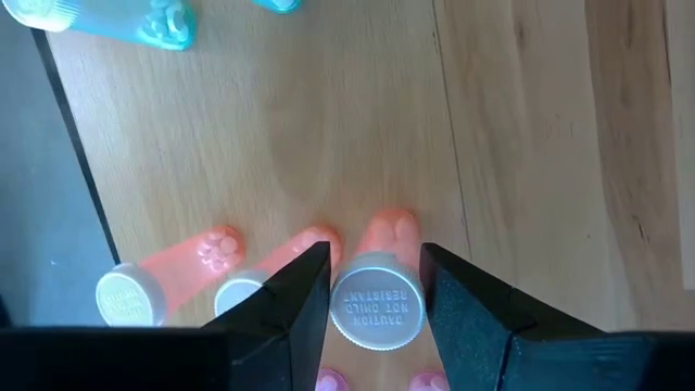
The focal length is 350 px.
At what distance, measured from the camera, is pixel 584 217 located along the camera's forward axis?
0.862 feet

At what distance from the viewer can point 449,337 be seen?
85mm

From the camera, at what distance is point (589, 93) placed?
243 millimetres

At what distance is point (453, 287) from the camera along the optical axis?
8.1 centimetres

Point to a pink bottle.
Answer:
[377, 304]

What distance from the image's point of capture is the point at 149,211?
0.383 meters

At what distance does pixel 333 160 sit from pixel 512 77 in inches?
6.03

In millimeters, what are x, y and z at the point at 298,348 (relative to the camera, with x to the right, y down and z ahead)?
(-9, 26, 62)

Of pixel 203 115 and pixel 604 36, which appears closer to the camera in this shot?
pixel 604 36

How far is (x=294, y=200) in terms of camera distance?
12.99 inches

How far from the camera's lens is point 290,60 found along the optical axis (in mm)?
300

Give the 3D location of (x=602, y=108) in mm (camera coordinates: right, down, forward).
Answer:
(176, -63, 243)

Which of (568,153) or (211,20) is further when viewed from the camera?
(211,20)

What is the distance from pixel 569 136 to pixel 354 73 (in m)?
0.169

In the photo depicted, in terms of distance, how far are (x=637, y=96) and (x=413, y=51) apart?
157 mm

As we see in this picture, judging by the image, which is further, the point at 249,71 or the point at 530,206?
the point at 249,71

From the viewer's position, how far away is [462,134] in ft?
0.897

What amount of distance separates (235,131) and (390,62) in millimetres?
156
